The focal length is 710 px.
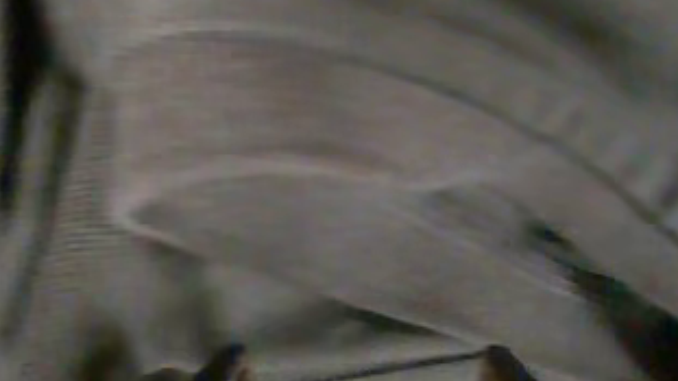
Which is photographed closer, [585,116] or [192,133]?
[192,133]

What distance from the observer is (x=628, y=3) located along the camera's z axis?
0.459 feet

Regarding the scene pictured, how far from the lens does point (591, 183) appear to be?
0.158m

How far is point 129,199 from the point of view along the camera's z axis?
0.121 m

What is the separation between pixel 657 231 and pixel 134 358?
12.2 cm

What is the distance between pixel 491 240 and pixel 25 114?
0.095 m

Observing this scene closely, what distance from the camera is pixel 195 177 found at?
124 millimetres

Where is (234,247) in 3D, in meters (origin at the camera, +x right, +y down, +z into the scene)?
(-0.019, 0.010, 0.133)

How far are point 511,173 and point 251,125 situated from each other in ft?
0.190

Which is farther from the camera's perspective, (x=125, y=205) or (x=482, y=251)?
(x=482, y=251)

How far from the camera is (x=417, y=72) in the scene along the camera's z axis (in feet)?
0.434

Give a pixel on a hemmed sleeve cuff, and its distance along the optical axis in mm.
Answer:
(633, 238), 168 mm

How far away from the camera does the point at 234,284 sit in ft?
0.448

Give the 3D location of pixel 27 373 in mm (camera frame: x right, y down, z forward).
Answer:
(-53, 31, 125)

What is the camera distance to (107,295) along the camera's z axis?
127 millimetres

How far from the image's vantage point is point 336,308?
0.146m

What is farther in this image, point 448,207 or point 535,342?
point 535,342

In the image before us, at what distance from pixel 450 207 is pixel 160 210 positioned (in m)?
0.059
